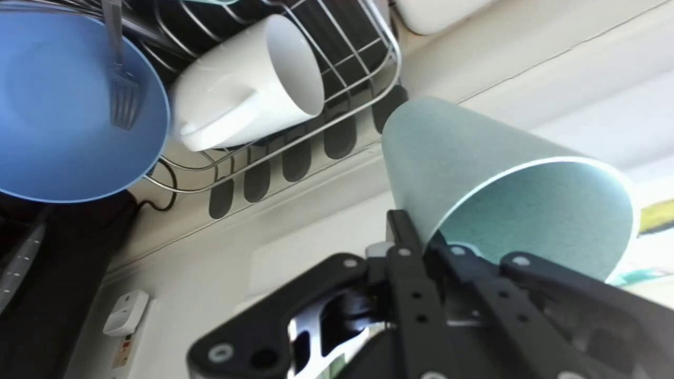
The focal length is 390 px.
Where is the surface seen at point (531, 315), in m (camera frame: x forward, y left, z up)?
(0.090, -0.045, -0.029)

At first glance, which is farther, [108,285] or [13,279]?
[108,285]

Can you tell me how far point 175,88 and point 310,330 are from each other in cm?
32.9

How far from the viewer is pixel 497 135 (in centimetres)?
15.1

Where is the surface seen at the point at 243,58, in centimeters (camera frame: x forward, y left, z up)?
(31.7, 7.9, 11.0)

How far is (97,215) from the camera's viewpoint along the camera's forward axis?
0.578m

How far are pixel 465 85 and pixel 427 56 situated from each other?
0.063 metres

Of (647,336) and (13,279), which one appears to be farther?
(13,279)

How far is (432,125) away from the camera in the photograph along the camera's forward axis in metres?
0.181

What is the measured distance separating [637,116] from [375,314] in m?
0.272

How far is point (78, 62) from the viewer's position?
1.176 feet

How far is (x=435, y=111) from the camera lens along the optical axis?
0.638 ft

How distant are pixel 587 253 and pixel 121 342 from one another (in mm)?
569

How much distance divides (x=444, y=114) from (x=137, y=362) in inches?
18.87

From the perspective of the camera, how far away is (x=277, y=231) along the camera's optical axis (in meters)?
0.464

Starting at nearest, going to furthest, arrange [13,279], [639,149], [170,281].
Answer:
[639,149] < [13,279] < [170,281]

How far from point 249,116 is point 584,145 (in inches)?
10.37

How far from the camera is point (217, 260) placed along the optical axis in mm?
505

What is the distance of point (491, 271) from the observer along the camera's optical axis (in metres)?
0.117

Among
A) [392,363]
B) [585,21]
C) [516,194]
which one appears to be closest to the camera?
[392,363]

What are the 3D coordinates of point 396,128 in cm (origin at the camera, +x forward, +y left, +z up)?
(20.6, -3.1, 3.4)

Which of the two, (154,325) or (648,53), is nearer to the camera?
(648,53)

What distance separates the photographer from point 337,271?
0.114 m
